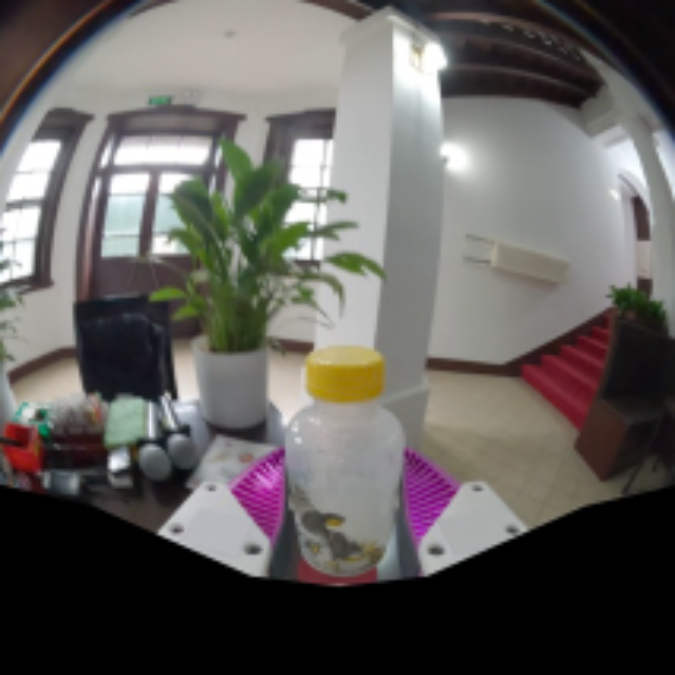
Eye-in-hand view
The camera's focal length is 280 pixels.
1. Is the surface at (435, 391) less than 2m away from where the picture was taken?
No.
2. Camera distance of the surface at (239, 296)? Measure in meters. Tell me briefly.
It's about 0.47m away.
3. Does the surface at (166, 286) appear deeper in the image than the surface at (166, 347)?
Yes.
4. Of the surface at (321, 337) and the surface at (527, 163), which one is farther from the camera? Tell me briefly.
I think the surface at (527, 163).
5. Not the pixel distance, the real one: how far is the surface at (435, 391) from the surface at (217, 118)? Measure in meters. Tell me briefly.
Roughly 3.97m in a straight line.
6. Where along the depth axis is the surface at (217, 118), counting from the camera? Measure in meters. Tell me briefly.
About 2.29m.
